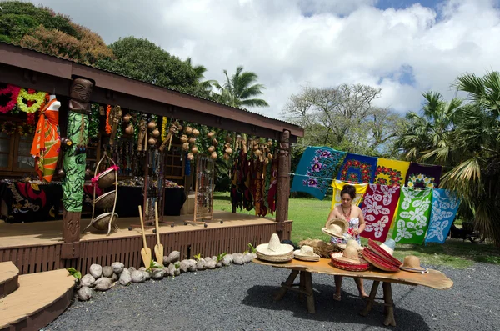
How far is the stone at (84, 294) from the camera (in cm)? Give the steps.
Endpoints: (77, 293), (92, 293)
Actual size ≈ 18.1 cm
Size in pixels = 92 − 77 = 15 px
Focal length ≈ 360 px
Depth = focal length × actual size / size in pixels = 360 × 18.1 / 15 = 434.4 cm
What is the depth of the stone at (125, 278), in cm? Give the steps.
Endpoints: (124, 268), (124, 285)
Actual size ≈ 23.7 cm
Size in pixels = 285 − 268 = 17 px
Depth = focal length × actual size / size in pixels = 360 × 23.7 / 17 = 501.9 cm
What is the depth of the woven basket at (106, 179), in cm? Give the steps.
Endpoints: (107, 168), (107, 187)
Actual size ≈ 30.4 cm
Size in pixels = 187 − 168 = 19 px
Depth = focal length × actual size / size in pixels = 360 × 30.4 / 19 = 576.0 cm
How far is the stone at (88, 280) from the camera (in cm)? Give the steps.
Endpoints: (80, 280), (95, 280)
Actual size ≈ 18.9 cm
Size in pixels = 95 − 80 = 15 px
Depth = focal length × actual size / size in pixels = 360 × 18.9 / 15 = 453.6 cm
